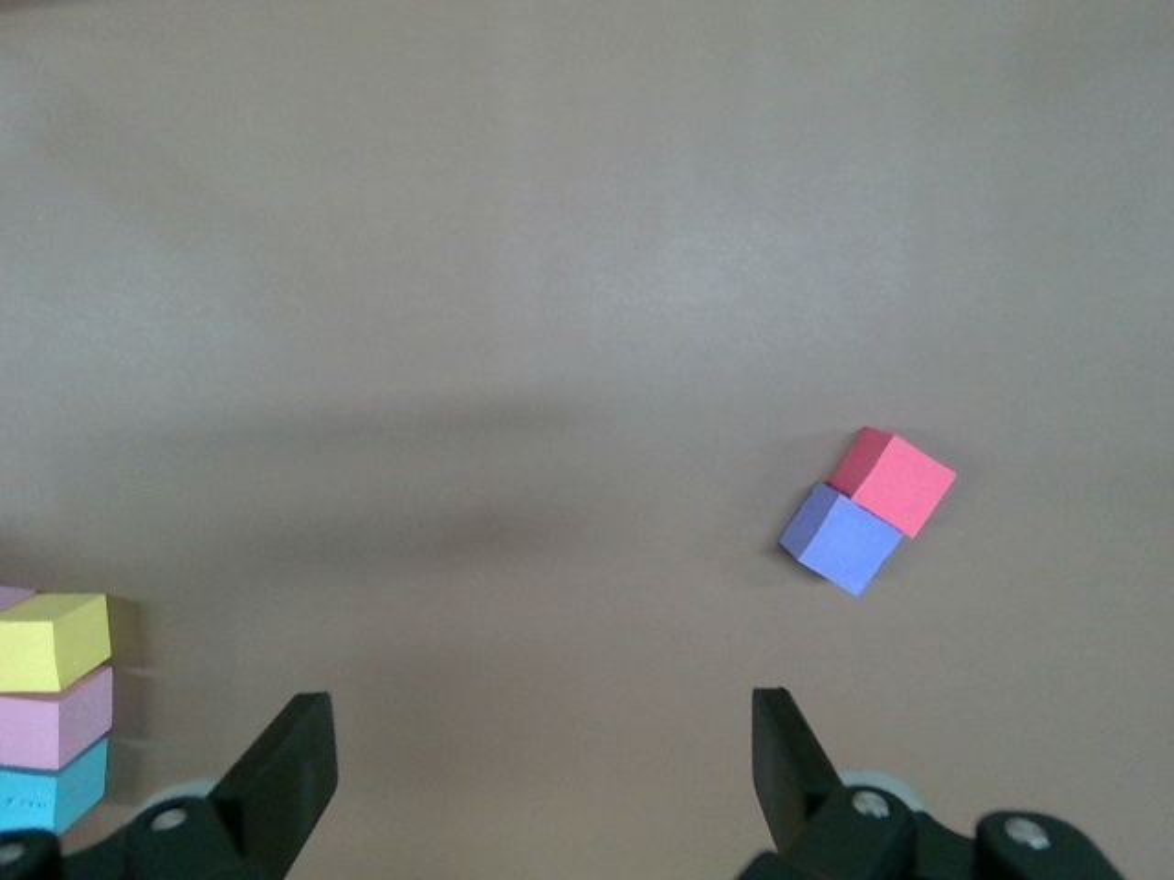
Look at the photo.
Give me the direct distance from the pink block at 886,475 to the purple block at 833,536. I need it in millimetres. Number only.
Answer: 61
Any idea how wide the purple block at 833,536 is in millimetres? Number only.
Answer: 74
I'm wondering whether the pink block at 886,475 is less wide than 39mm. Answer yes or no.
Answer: no
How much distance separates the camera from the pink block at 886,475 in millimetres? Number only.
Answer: 541
